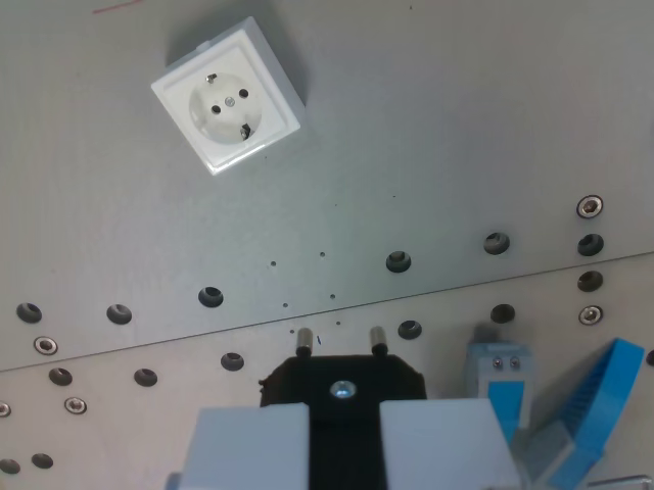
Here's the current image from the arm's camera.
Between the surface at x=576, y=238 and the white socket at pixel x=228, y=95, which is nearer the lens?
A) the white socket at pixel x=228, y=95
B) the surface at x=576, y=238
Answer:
A
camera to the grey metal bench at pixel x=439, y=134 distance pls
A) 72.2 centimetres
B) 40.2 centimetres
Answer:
B
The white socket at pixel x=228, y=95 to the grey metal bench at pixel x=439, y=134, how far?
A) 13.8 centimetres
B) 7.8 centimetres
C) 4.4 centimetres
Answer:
A
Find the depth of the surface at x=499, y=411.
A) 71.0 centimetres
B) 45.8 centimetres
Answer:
B
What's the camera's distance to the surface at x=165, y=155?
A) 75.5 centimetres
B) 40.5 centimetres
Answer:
B
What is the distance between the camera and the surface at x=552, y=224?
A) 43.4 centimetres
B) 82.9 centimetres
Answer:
A
